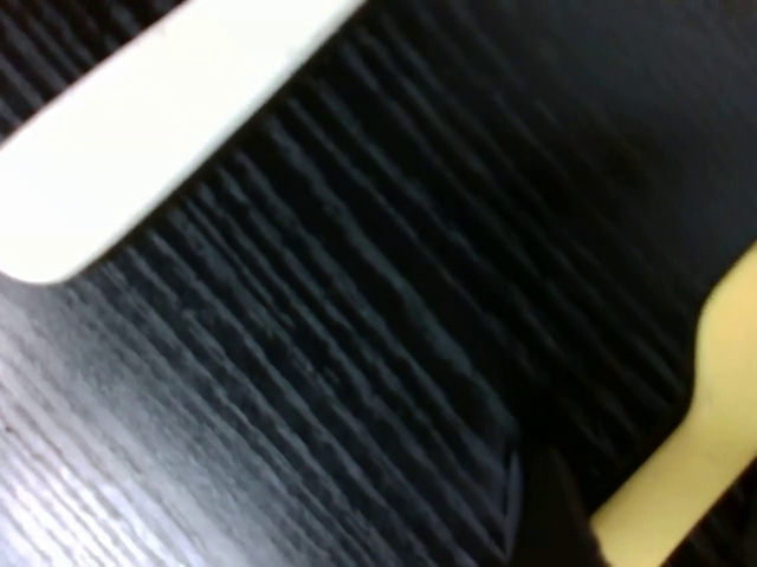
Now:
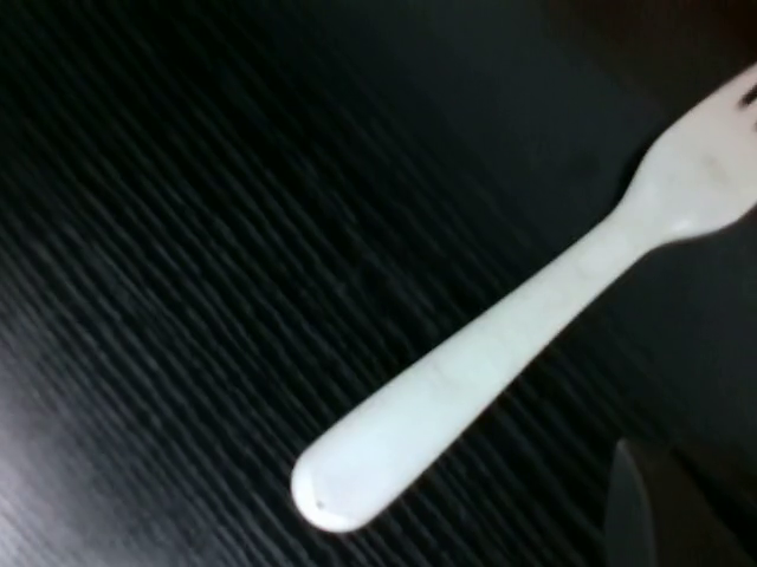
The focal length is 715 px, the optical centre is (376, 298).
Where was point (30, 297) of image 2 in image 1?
out of view
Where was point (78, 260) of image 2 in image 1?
out of view
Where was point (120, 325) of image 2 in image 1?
out of view
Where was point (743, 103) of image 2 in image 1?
out of view
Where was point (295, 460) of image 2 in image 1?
out of view
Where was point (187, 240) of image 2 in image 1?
out of view
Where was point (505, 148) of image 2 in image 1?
out of view
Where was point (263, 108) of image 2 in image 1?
out of view
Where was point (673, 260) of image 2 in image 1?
out of view
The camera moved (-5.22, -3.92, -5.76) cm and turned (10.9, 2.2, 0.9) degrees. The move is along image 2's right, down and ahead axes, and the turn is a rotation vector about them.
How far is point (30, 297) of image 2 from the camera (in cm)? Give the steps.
Match in image 1: out of view, so can't triangulate
Depth ≈ 17.6 cm
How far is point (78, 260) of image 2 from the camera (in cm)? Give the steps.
Match in image 1: out of view, so can't triangulate
Depth ≈ 17.6 cm
